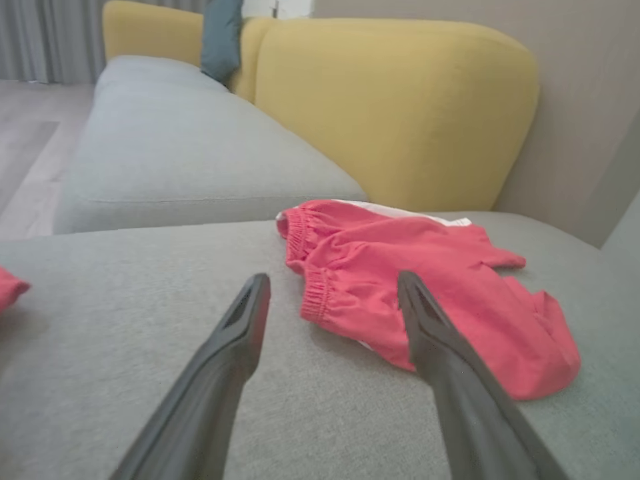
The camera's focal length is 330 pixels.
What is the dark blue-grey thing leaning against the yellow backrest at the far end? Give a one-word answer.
Cushion

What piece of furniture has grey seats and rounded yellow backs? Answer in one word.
Sofa

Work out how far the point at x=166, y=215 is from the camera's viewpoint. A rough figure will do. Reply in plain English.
Around 51cm.

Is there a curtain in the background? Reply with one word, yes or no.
Yes

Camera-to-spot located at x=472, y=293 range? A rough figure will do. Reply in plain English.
Close to 26cm.

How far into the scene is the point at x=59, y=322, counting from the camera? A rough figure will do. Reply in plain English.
The camera is 22cm from the point at x=59, y=322.

